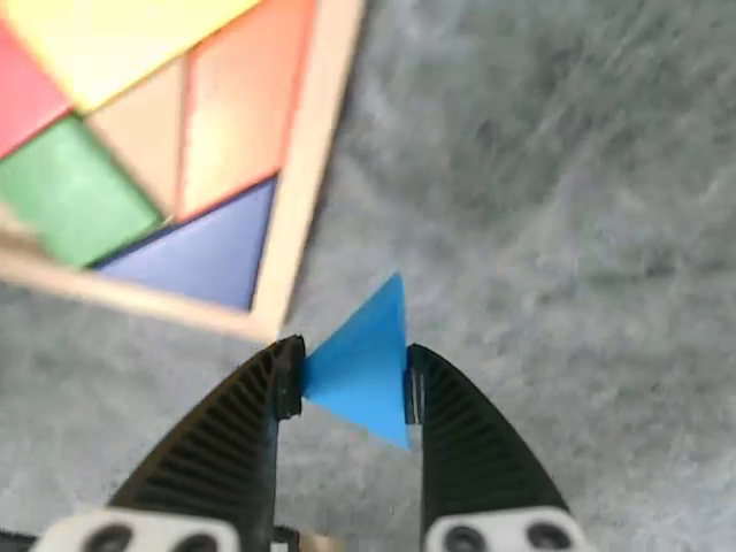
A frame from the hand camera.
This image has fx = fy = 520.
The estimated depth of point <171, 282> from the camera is 16 cm.
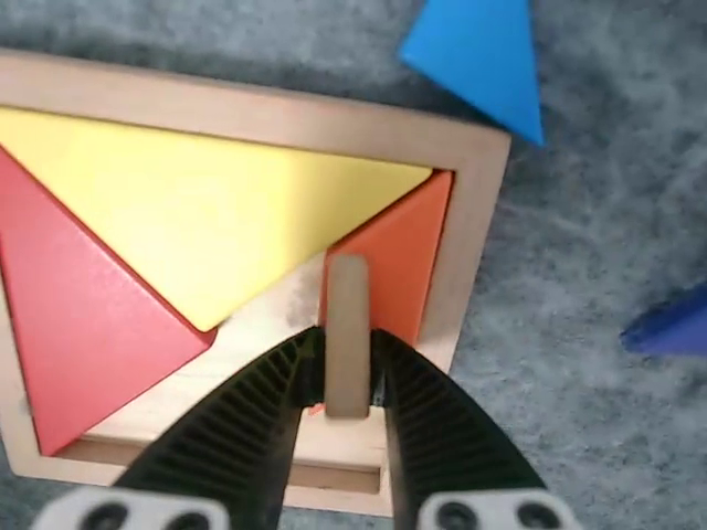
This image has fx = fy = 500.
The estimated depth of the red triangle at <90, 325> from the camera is 13 cm.
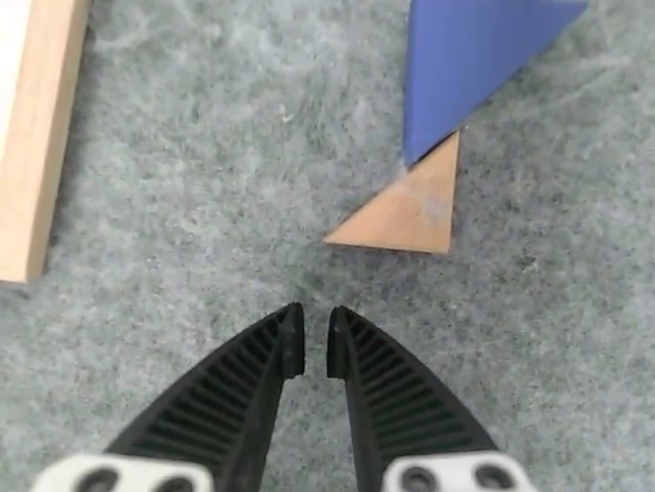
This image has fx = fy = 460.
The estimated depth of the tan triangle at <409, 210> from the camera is 13 cm.
